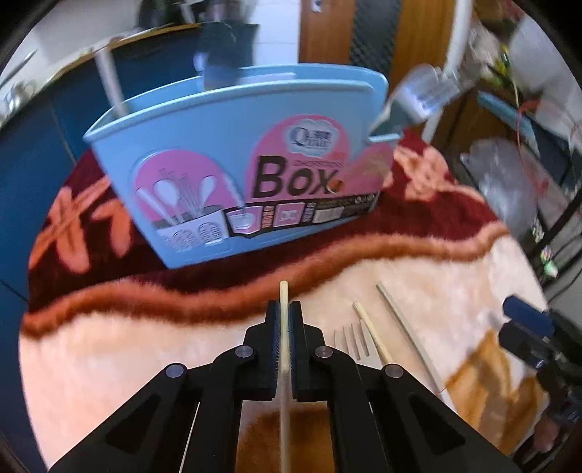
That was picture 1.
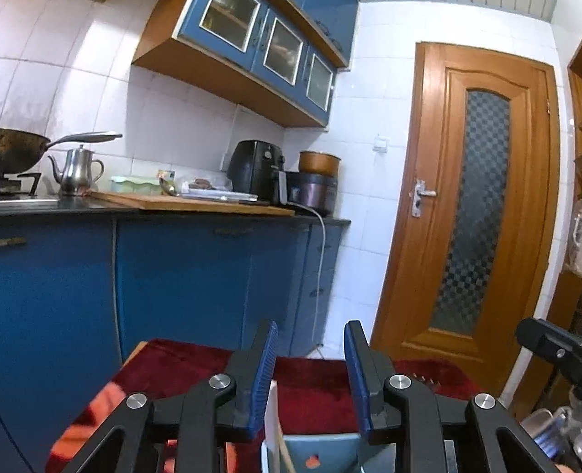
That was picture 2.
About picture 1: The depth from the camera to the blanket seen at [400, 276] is 15 centimetres.
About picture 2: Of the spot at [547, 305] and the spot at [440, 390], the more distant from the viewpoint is the spot at [547, 305].
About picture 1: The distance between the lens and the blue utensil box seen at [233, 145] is 9 centimetres.
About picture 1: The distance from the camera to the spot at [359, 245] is 16 centimetres.
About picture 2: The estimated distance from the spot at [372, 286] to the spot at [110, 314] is 130 centimetres.
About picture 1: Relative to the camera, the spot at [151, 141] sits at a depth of 8 centimetres.
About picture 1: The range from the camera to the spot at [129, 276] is 14 centimetres.
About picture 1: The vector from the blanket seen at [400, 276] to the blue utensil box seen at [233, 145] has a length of 14 centimetres.
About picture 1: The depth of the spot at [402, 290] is 14 centimetres.
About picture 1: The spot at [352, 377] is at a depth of 7 centimetres.
